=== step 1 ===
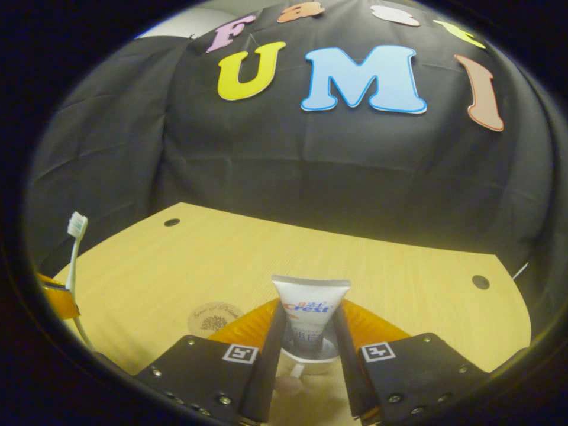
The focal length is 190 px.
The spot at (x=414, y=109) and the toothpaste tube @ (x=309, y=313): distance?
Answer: 51.8 cm.
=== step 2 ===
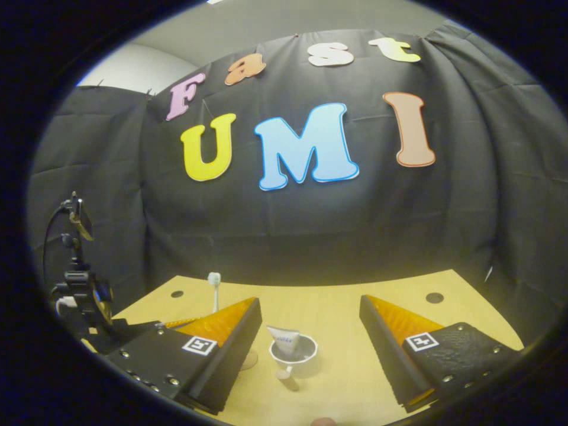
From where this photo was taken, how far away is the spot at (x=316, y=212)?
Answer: 59.0 cm.
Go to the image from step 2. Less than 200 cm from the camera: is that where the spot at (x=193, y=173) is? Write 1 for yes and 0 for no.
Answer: 1
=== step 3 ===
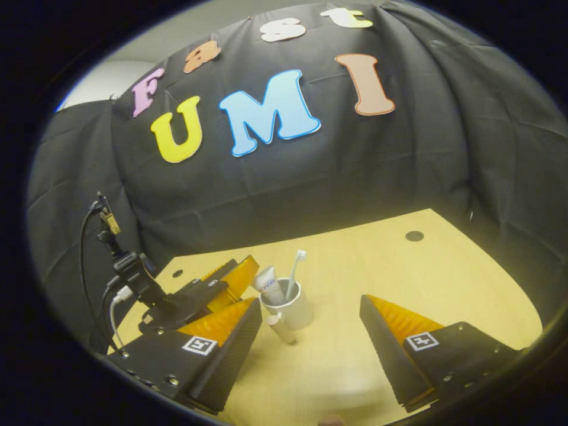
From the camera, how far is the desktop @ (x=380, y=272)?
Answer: 34.6 cm.
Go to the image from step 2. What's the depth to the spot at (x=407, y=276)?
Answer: 51.0 cm.
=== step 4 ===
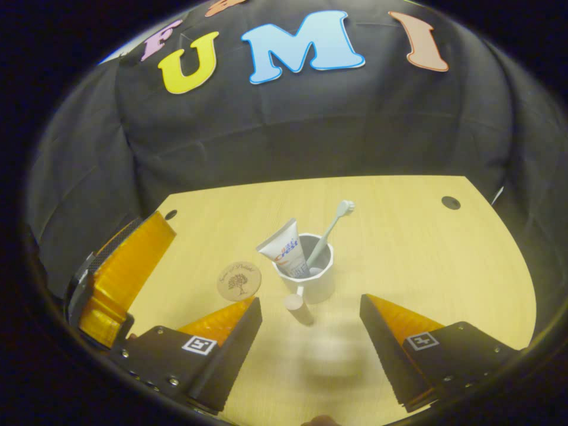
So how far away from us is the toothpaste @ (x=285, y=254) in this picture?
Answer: 16.7 cm.
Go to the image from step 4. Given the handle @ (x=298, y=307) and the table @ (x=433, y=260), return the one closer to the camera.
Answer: The handle.
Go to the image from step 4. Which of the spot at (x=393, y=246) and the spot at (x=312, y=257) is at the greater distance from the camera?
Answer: The spot at (x=393, y=246).
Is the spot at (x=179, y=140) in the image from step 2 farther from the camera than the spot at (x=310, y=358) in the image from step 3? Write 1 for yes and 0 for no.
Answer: 1
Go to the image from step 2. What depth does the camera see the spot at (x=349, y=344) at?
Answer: 27.2 cm.
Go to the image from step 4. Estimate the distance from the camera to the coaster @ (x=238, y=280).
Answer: 30.3 cm.
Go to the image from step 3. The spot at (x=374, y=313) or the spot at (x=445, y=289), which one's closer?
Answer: The spot at (x=374, y=313).
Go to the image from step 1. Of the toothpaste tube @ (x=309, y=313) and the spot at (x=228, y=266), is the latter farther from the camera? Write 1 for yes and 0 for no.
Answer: 1
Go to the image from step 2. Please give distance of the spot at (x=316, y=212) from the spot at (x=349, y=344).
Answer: 43.6 cm.
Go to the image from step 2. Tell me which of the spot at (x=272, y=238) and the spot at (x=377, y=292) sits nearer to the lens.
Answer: The spot at (x=377, y=292).
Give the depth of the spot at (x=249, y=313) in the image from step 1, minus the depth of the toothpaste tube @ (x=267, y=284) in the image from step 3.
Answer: -12.6 cm.
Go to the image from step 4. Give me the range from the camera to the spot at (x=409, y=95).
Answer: 33.7 cm.
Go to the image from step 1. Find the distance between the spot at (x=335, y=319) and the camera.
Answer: 10.8 cm.
